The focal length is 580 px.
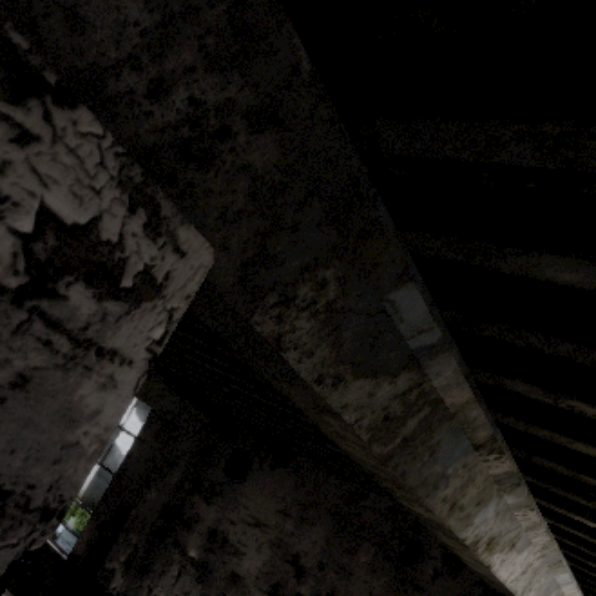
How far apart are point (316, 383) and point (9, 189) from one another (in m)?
1.20

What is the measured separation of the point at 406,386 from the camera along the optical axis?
2.11 m

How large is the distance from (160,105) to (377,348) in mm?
1123

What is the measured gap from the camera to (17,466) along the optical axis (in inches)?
33.2

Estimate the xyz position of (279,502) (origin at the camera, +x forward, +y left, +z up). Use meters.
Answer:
(10.07, 0.37, -3.18)

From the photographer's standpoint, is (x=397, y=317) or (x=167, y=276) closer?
(x=167, y=276)

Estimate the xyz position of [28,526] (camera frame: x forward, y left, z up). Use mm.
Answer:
(888, 406, -334)

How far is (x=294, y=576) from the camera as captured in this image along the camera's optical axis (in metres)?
9.47

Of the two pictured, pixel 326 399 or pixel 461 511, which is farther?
pixel 461 511

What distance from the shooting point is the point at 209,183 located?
114 centimetres

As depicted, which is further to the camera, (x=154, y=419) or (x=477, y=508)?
(x=154, y=419)

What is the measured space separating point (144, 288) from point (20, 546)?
1.36ft

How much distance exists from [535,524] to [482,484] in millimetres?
1052

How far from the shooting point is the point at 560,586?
18.1ft

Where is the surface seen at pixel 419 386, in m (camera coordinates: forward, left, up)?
(2.17, -0.40, -0.29)

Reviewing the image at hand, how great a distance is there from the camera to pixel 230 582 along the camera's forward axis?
9779 millimetres

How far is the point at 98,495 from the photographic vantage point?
2371cm

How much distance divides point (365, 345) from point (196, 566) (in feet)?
31.0

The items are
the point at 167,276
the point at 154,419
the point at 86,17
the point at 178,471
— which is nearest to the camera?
the point at 86,17

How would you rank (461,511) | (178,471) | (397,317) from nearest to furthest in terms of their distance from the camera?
1. (397,317)
2. (461,511)
3. (178,471)

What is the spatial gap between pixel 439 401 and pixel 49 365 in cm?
174

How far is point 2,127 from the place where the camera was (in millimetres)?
681

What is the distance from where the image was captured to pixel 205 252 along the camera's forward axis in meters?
1.06
